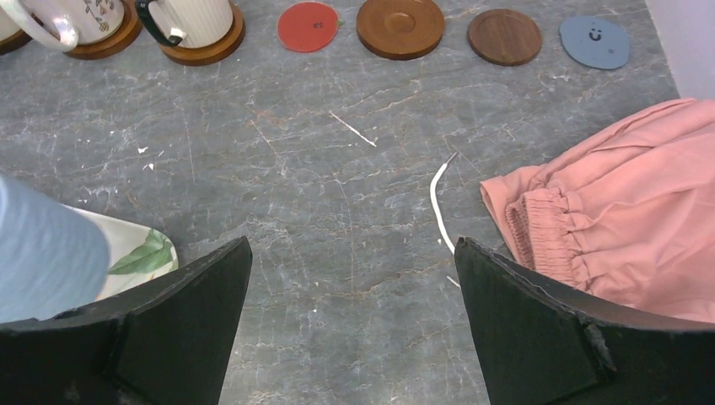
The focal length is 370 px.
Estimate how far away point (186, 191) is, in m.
0.376
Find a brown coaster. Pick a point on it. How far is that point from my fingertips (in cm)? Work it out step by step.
Where the fingertips would meet: at (351, 244), depth ≈ 15.0 cm
Brown coaster: at (400, 24), depth ≈ 45.3 cm
Ahead = object depth - fingertip depth = 45.3 - 15.0 = 30.3 cm
Right of the fingertips ≈ 5.8 cm
Down from the fingertips ≈ -24.0 cm
Total distance = √(ahead² + right² + down²) = √(30.3² + 5.8² + (-24.0)²) = 39.1 cm
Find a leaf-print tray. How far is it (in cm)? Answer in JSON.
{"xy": [142, 251], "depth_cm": 34.7}
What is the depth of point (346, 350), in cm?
31.4
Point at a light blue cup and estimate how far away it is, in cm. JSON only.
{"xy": [53, 242], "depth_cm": 21.9}
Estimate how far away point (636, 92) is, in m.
0.416
